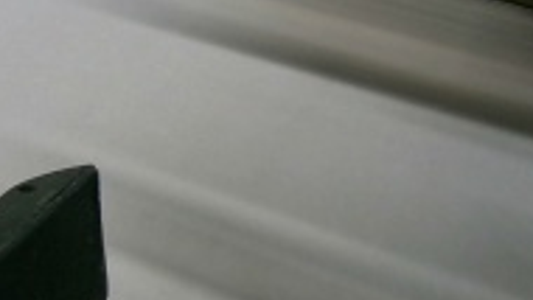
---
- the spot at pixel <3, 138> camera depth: 16.9 centimeters
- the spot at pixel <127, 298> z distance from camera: 13.8 centimeters
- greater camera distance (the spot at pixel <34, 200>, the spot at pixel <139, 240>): the spot at pixel <139, 240>
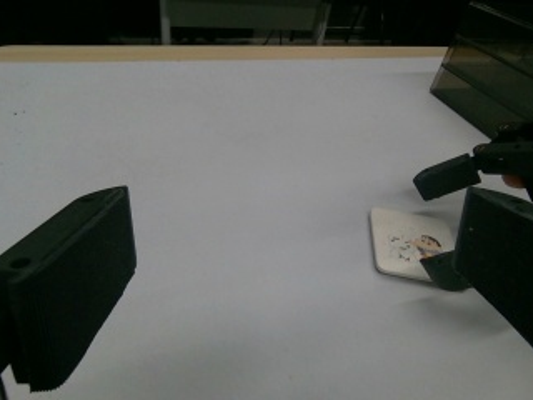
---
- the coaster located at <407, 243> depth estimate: 23.6 centimeters
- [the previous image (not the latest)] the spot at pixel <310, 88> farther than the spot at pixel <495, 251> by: 3.5 centimeters
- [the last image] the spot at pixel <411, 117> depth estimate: 38.5 centimeters
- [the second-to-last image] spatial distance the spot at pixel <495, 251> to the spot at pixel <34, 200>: 10.0 centimeters
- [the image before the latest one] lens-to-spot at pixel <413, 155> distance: 15.3 centimeters
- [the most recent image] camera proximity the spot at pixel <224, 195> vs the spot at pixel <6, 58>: the spot at pixel <224, 195>
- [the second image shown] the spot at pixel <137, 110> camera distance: 31.7 centimeters
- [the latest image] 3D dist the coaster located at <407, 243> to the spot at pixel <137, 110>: 24.6 centimeters
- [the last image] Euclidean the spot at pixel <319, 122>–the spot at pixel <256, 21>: 135.0 centimeters
